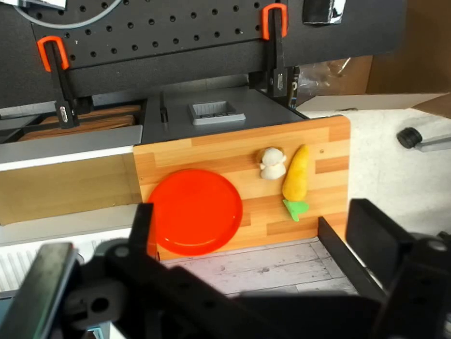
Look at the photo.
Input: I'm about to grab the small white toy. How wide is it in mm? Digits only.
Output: 43
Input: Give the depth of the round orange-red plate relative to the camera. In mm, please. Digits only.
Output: 691
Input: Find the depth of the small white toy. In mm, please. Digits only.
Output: 628
